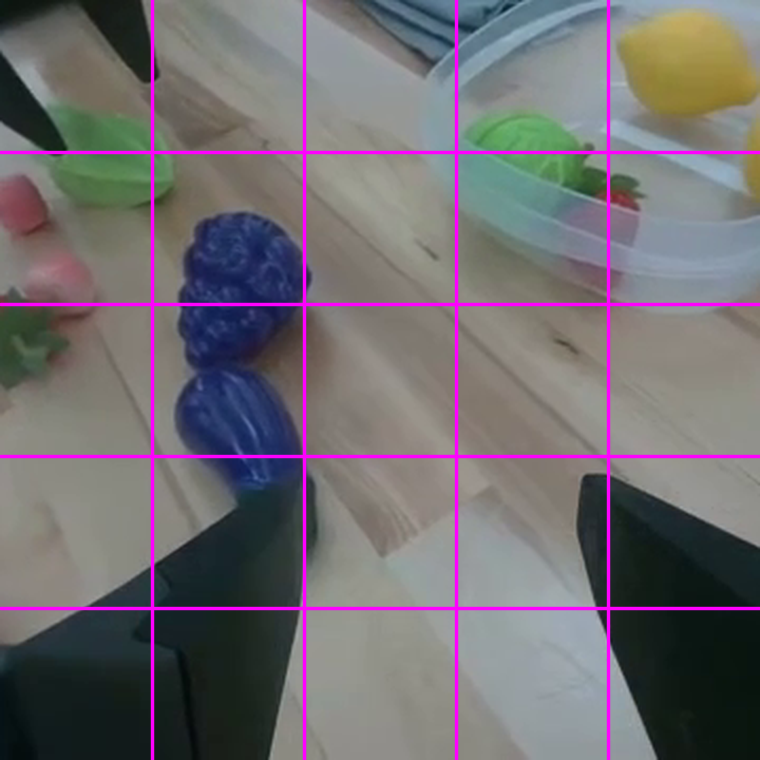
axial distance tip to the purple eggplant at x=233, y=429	4.3 inches
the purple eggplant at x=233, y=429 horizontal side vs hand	left
